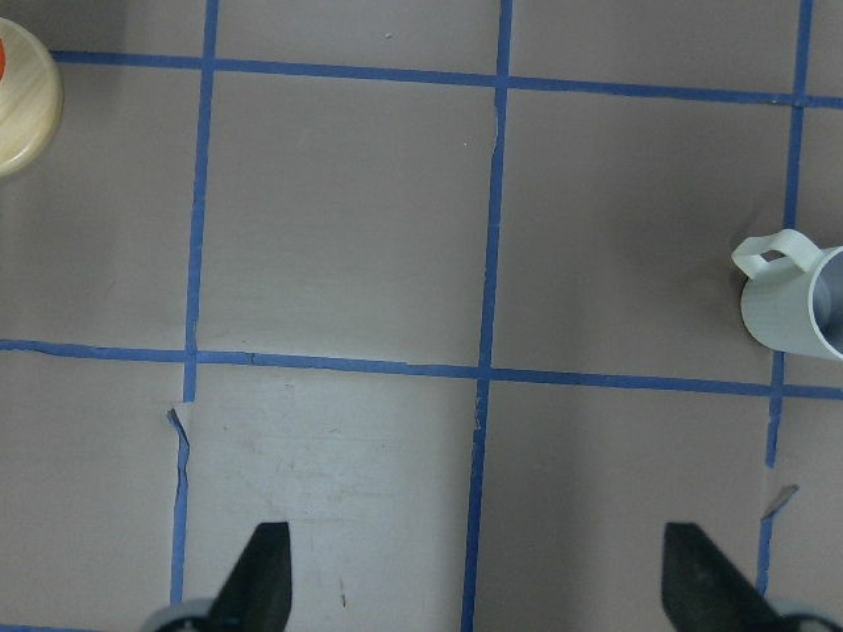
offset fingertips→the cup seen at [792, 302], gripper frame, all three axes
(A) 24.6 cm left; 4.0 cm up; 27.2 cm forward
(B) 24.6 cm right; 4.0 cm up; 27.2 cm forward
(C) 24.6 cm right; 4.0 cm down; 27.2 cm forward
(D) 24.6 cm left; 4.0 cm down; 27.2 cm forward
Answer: (B)
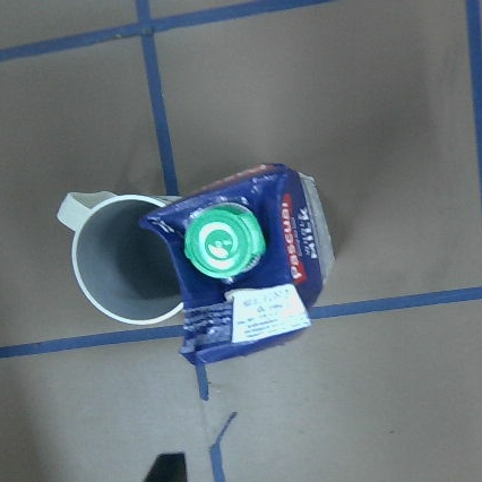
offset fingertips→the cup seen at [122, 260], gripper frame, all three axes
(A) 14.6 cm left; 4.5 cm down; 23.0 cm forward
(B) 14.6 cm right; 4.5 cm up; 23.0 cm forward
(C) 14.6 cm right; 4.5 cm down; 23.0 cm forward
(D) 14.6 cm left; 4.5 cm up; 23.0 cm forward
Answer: (D)
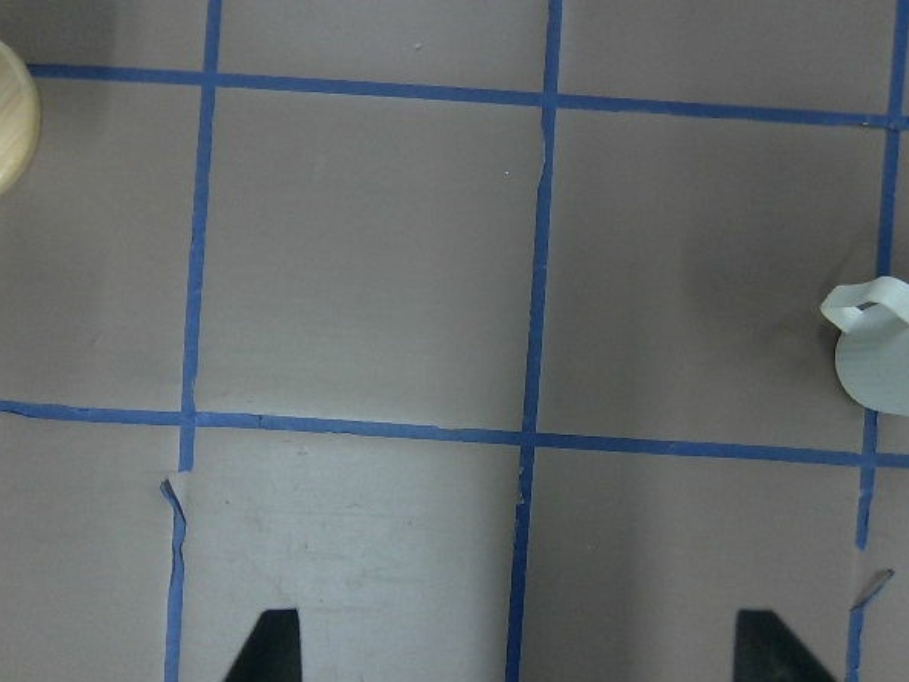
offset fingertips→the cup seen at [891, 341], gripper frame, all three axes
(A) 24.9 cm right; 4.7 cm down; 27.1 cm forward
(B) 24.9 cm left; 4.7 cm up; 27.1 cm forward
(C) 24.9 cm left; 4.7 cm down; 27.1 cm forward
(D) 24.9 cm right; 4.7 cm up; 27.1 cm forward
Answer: (D)
